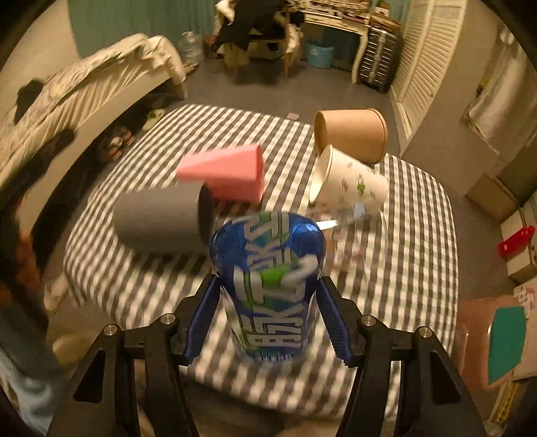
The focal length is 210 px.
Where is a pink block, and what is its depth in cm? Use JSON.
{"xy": [228, 171], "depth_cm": 20.5}
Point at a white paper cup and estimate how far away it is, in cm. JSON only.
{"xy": [349, 185], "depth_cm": 20.4}
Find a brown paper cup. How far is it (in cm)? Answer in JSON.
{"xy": [352, 133], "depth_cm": 23.7}
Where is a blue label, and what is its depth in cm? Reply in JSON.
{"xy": [270, 279], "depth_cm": 9.3}
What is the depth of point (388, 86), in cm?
160.8
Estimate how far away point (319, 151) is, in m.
0.299
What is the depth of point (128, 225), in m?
0.168
